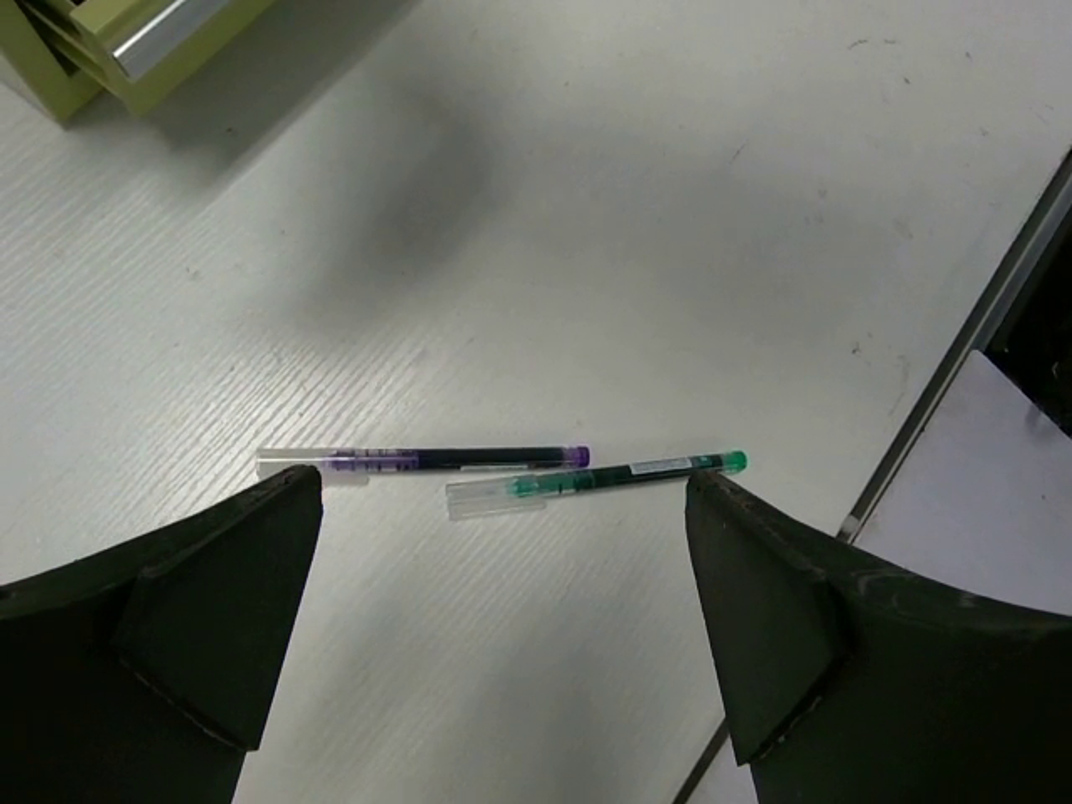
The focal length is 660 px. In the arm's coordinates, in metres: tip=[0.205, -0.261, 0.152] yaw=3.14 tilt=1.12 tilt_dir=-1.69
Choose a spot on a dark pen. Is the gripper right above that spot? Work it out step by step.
Dark pen: pixel (427, 458)
Where the gripper would land: (440, 517)
Error right in the image: about -0.006 m
Error up in the image: about 0.025 m
Image right, in the arm's axes = (cos(yaw), sin(yaw)) = (cos(3.14), sin(3.14)) = (-1.000, 0.002)
Image up, in the arm's axes = (-sin(yaw), cos(yaw)) = (-0.002, -1.000)
Move = error right * image right + error up * image up = -0.006 * (-1.000, 0.002) + 0.025 * (-0.002, -1.000) = (0.006, -0.025) m
Target = tip + move = (0.205, -0.261) + (0.006, -0.025) = (0.211, -0.286) m
Distance to move = sqrt(0.006^2 + (-0.025)^2) = 0.026 m
Lined up (within 0.02 m)? 0.026 >= 0.02, so no
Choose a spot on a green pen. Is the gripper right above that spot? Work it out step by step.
Green pen: pixel (595, 479)
Where the gripper would land: (440, 517)
Error right in the image: about 0.068 m
Error up in the image: about 0.017 m
Image right, in the arm's axes = (cos(yaw), sin(yaw)) = (cos(3.14), sin(3.14)) = (-1.000, 0.002)
Image up, in the arm's axes = (-sin(yaw), cos(yaw)) = (-0.002, -1.000)
Move = error right * image right + error up * image up = 0.068 * (-1.000, 0.002) + 0.017 * (-0.002, -1.000) = (-0.068, -0.017) m
Target = tip + move = (0.205, -0.261) + (-0.068, -0.017) = (0.137, -0.278) m
Distance to move = sqrt((-0.068)^2 + (-0.017)^2) = 0.070 m
Lined up (within 0.02 m)? 0.070 >= 0.02, so no
